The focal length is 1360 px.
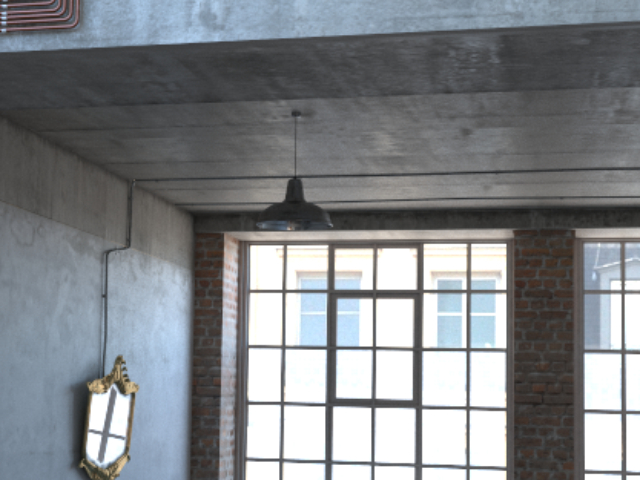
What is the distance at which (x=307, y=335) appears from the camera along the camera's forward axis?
14550mm

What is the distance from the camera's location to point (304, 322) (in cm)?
1457

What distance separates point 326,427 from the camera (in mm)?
14365

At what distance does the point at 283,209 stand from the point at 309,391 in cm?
594

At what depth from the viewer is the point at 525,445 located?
43.5ft

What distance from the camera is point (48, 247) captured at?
9955 mm

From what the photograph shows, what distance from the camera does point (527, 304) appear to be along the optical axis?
13417 mm

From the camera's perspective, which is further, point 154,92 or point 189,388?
point 189,388

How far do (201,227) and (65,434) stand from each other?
4.12 metres

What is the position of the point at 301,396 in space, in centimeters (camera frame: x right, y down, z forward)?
(-20, 166, 1448)

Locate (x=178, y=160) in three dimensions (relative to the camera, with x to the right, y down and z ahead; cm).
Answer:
(-114, -64, 1090)

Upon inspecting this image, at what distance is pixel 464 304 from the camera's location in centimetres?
1431

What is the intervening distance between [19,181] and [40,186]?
16.0 inches

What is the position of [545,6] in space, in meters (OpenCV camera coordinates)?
(0.84, -0.88, 5.26)

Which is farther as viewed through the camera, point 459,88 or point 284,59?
point 459,88

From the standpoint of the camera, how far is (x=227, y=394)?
1413 centimetres

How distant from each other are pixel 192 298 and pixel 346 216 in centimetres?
178

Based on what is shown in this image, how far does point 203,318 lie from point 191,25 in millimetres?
8650

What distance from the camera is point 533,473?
43.4ft

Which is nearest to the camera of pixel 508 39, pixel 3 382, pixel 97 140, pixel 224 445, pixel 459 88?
pixel 508 39

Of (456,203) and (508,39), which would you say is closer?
(508,39)

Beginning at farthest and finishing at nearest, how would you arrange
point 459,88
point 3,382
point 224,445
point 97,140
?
1. point 224,445
2. point 97,140
3. point 3,382
4. point 459,88

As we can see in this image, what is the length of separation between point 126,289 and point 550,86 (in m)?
6.26
